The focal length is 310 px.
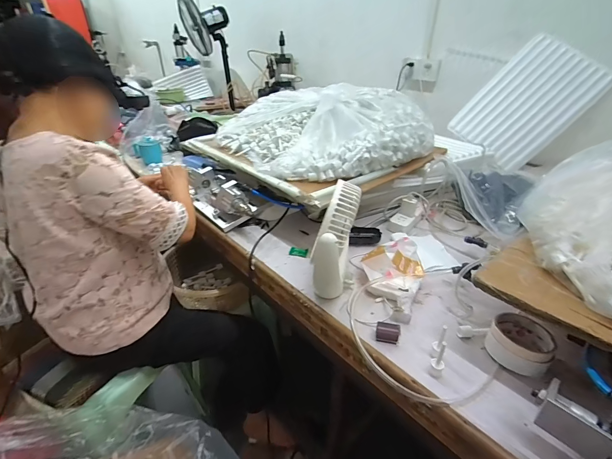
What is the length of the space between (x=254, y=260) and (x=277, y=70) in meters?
1.561

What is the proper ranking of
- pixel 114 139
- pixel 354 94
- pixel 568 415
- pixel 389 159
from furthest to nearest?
pixel 114 139 → pixel 354 94 → pixel 389 159 → pixel 568 415

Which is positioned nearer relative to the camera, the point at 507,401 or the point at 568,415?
the point at 568,415

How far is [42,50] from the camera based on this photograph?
0.608m

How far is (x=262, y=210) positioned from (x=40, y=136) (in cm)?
48.1

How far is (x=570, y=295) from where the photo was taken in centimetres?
43.3

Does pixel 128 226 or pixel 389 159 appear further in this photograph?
pixel 389 159

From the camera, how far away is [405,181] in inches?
40.63

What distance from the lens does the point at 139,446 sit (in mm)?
609

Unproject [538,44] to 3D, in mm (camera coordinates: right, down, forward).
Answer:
(845, -670, 1140)

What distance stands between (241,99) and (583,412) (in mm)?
2845

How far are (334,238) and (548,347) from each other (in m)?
0.383

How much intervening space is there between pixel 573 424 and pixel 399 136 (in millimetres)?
698

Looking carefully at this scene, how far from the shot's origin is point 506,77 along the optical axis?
4.023 ft

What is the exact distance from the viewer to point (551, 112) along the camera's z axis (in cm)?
115.9

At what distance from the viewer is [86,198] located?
58.5 cm

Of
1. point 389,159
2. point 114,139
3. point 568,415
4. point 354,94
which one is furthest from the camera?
point 114,139

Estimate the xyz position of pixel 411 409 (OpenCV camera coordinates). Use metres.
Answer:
(0.157, 0.268, 0.467)

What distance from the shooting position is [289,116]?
1175mm

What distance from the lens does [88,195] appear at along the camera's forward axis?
58.4cm

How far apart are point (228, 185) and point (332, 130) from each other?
328 millimetres

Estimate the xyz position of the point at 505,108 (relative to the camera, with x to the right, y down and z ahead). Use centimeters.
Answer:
(77.2, -46.8, 121.7)

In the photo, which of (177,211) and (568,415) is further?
(177,211)
